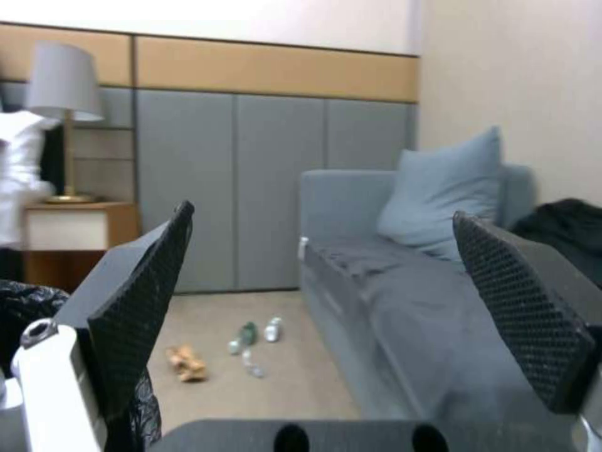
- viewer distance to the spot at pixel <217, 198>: 185.2 centimetres
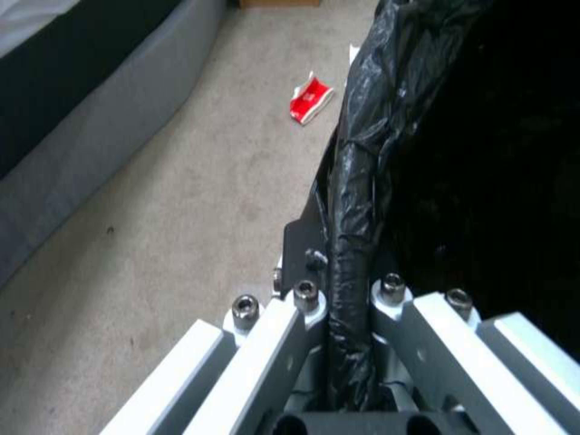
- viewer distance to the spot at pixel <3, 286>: 63.8 centimetres
